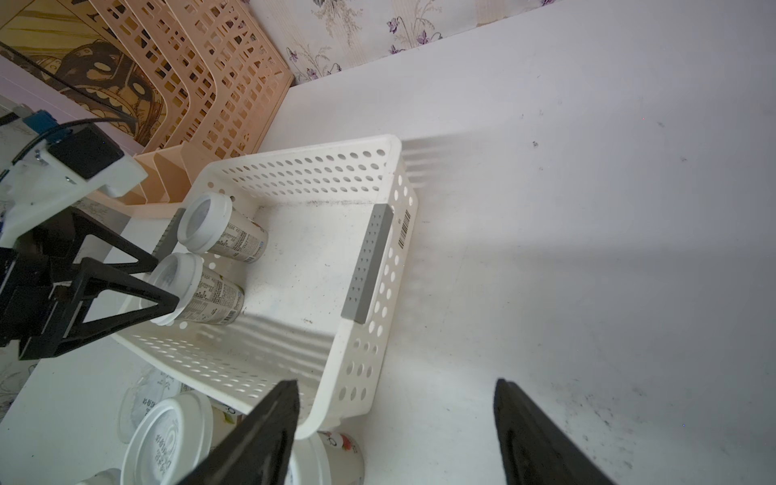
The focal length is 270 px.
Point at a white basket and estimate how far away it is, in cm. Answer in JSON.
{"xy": [289, 339], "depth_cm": 28.5}
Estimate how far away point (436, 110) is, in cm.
34.8
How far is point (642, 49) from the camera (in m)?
0.26
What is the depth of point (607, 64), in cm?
27.3
